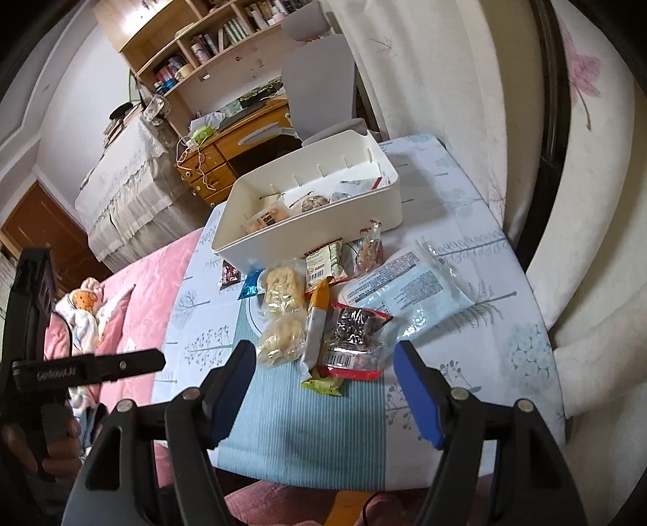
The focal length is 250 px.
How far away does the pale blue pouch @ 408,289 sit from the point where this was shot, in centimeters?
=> 27.1 cm
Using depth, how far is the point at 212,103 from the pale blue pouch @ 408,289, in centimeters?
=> 194.7 cm
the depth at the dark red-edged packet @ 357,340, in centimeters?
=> 26.0 cm
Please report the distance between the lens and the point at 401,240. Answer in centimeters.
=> 35.7 cm
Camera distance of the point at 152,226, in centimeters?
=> 151.6 cm
